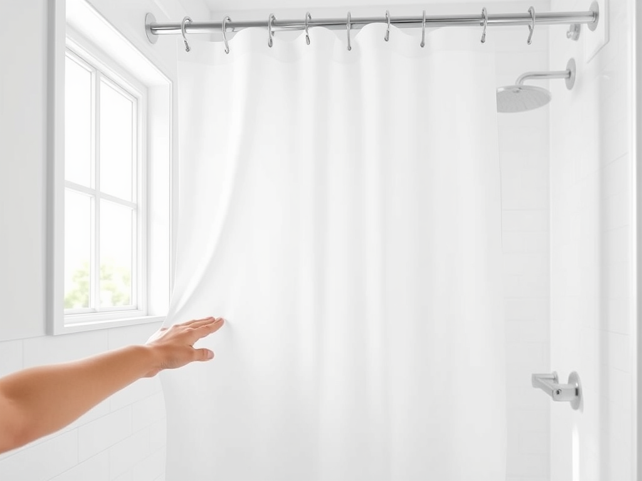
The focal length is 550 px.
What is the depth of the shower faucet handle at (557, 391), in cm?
166.1
